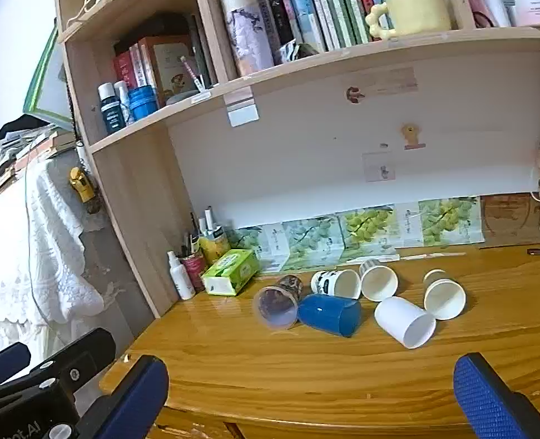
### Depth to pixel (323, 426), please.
Estimated at 38.8 cm.

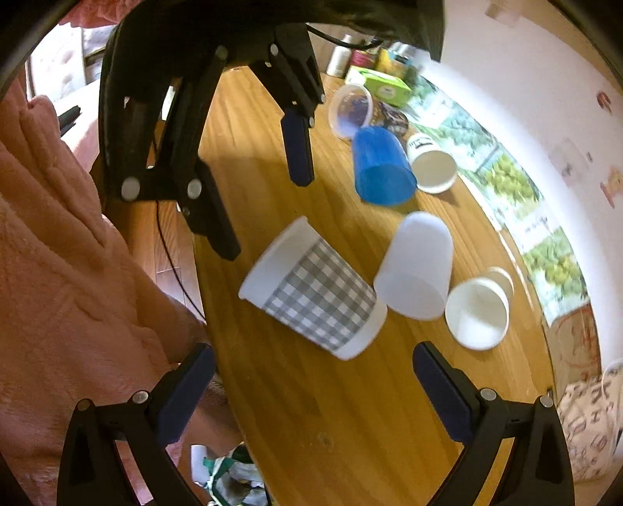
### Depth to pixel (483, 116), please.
Estimated at 33.7 cm.

